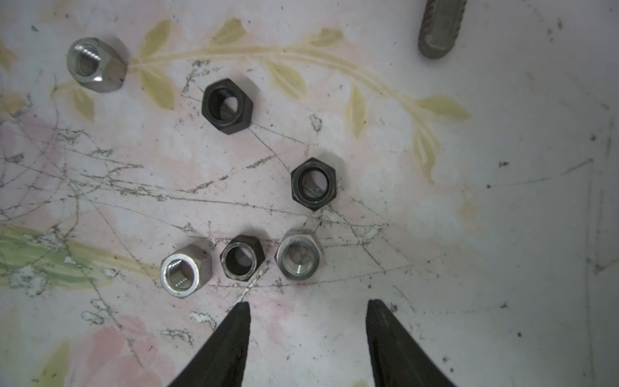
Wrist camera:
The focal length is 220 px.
For this image, is point [148, 322] less than 6 cm away from the camera? (Y/N) N
In this picture, how far from the camera is point [167, 103]? Report lengths in cm. 12.9 cm
Let me know the depth of point [245, 53]. Report lengths in cm. 12.6 cm
